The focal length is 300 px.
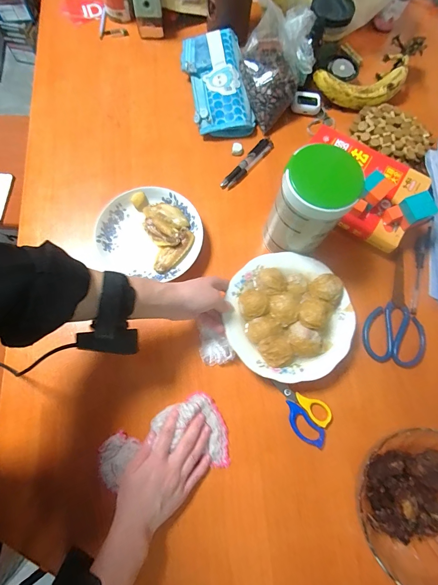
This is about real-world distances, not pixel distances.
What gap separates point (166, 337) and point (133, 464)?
177 mm

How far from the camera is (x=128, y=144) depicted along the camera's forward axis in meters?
0.571

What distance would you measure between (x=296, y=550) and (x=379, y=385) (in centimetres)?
26.1

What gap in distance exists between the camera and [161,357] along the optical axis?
468 mm

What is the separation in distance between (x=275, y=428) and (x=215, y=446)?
9.3cm

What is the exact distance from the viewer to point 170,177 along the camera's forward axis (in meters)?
0.560

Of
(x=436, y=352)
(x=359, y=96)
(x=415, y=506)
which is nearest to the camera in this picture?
(x=415, y=506)

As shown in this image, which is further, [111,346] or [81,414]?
[81,414]

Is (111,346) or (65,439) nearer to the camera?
(111,346)

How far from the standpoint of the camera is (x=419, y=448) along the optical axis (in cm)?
42.2

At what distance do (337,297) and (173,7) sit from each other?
2.282 ft

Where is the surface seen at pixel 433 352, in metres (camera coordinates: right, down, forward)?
(0.347, 0.097, 0.491)

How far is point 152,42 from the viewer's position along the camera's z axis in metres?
0.653

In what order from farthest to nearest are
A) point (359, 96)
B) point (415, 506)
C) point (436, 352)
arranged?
point (359, 96)
point (436, 352)
point (415, 506)

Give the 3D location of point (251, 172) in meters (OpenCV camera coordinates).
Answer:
(0.060, -0.225, 0.569)

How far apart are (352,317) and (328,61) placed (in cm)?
54.5

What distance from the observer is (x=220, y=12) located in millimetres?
600

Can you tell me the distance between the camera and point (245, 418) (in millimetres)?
458

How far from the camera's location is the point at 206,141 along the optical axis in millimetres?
587

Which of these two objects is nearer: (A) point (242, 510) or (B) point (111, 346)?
(B) point (111, 346)

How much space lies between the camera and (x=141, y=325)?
0.485 meters

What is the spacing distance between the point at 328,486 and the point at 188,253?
406 millimetres

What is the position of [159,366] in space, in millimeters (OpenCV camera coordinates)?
(-91, 113, 464)
